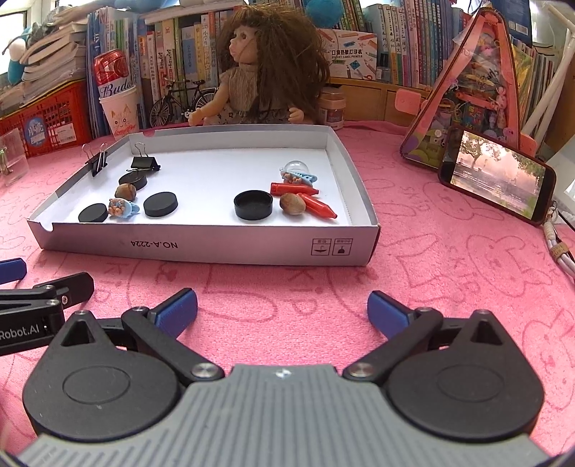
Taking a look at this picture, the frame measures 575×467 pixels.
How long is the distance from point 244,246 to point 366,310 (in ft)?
0.286

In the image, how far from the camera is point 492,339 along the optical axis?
0.203ft

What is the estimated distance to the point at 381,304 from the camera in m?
0.119

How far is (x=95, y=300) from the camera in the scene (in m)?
0.148

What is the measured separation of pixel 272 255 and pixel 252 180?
131 mm

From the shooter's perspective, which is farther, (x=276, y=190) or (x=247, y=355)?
(x=276, y=190)

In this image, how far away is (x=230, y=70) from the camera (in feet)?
1.258

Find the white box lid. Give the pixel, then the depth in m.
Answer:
(216,248), 0.172 m

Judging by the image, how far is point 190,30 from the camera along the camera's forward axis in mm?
405

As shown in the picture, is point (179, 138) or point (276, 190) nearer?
point (276, 190)

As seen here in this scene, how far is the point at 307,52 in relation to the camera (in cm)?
32.1

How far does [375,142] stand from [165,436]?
1.478ft

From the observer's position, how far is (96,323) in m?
0.067

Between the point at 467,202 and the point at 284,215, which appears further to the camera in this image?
the point at 467,202

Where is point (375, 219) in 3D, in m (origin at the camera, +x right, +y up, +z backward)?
(0.061, 0.006, -0.172)

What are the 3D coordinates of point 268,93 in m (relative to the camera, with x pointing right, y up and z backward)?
(-0.024, 0.203, -0.368)

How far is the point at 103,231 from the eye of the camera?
0.164m

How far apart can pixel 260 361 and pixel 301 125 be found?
0.301 metres
